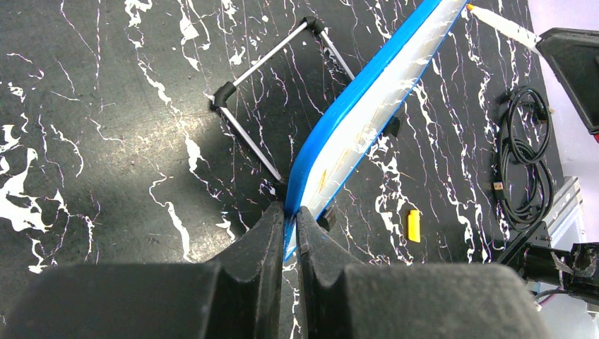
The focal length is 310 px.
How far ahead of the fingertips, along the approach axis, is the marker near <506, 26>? About 0.162m.
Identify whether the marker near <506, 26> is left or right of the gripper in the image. Right.
